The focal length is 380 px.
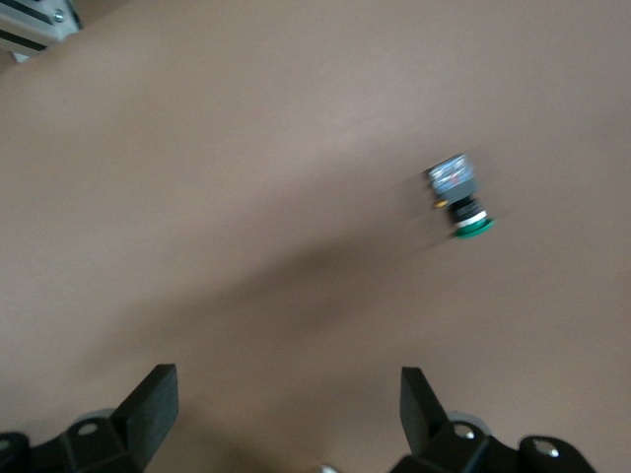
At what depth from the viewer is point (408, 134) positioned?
15.14 inches

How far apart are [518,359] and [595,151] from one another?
23.5cm

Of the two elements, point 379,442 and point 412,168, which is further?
point 379,442

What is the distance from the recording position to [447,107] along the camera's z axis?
37.7 cm

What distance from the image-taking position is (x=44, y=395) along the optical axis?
47.7 centimetres

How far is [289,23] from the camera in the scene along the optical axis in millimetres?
370

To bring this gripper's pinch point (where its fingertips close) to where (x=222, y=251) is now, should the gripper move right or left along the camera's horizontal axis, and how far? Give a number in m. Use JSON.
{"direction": "left", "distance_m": 0.095}

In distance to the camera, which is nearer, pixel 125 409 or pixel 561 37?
pixel 125 409

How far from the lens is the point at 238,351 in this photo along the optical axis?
448 mm

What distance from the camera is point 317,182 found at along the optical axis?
401 mm

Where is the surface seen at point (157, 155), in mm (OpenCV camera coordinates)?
(-171, -88, 405)

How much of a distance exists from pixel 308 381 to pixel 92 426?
0.37m

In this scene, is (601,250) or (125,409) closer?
(125,409)

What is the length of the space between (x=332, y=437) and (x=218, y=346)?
7.05 inches

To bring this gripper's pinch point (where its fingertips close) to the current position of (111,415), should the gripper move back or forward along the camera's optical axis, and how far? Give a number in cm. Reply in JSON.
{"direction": "back", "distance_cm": 5.0}

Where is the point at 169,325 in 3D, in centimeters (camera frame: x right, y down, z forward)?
(-17.5, 10.3, 44.6)

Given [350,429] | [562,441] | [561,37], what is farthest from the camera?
[350,429]

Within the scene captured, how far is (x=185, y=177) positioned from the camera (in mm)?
408

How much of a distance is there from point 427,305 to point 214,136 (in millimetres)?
293

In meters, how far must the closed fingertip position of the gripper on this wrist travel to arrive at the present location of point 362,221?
0.26

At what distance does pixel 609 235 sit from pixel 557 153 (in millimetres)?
104

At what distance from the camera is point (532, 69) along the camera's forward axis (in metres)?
0.36

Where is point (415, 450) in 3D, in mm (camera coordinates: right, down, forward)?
(32, 71, 126)

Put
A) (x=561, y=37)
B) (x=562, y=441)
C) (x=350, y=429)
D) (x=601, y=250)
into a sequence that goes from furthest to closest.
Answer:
(x=350, y=429) > (x=601, y=250) > (x=561, y=37) > (x=562, y=441)

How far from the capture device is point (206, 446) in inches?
18.86

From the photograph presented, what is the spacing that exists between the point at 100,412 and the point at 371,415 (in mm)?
340

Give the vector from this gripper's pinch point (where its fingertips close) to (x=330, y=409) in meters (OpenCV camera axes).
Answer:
(0.026, 0.146, 0.293)
